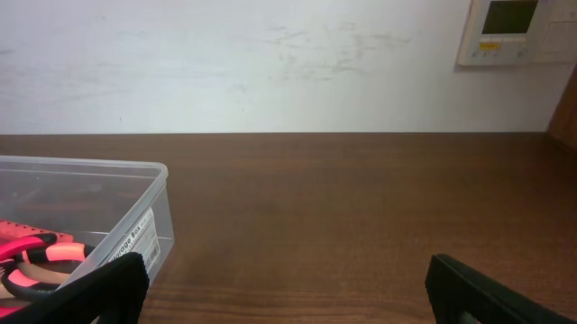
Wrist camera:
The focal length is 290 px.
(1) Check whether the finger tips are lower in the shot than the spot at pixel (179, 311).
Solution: No.
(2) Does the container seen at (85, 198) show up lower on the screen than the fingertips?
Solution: No.
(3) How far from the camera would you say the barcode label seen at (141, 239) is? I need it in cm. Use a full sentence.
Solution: In camera coordinates, the barcode label seen at (141, 239) has a depth of 25.7 centimeters.
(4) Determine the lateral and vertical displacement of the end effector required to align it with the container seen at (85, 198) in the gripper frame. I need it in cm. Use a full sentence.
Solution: To line the gripper up with the container seen at (85, 198) in its own frame, it should move 23.4 centimeters left and 10.8 centimeters down.
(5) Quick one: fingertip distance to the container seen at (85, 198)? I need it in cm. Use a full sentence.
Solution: The container sits 33.6 centimeters from the gripper's fingertips.
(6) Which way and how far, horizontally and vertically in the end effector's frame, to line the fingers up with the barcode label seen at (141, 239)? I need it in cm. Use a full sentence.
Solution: To line the gripper up with the barcode label seen at (141, 239) in its own frame, it should move 12.9 centimeters left and 9.9 centimeters down.
